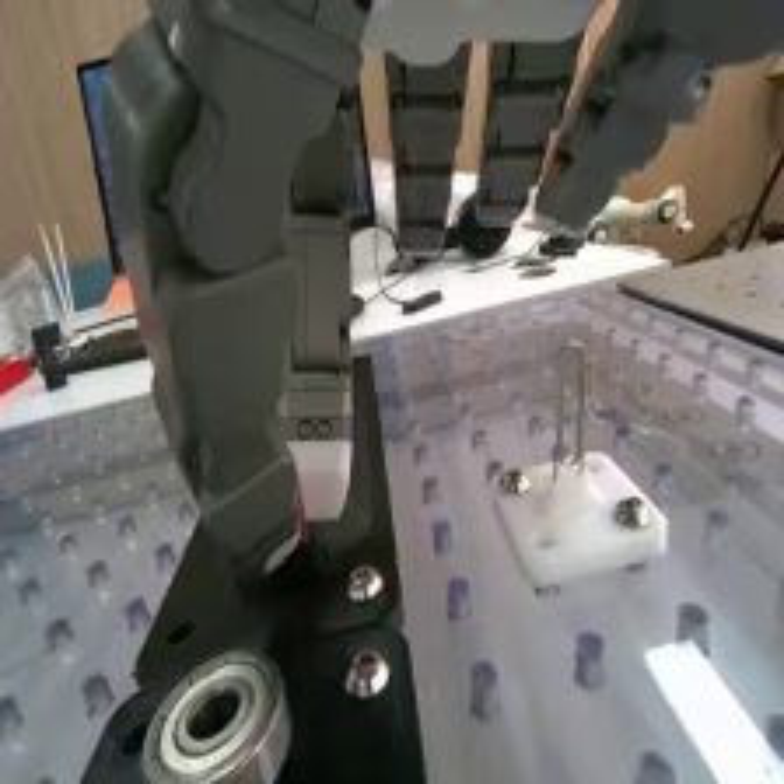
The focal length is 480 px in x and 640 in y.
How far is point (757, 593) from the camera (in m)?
0.114
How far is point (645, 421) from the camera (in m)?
0.188
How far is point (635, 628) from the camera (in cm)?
11.3
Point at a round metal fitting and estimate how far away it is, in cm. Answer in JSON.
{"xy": [197, 722], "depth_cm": 8.4}
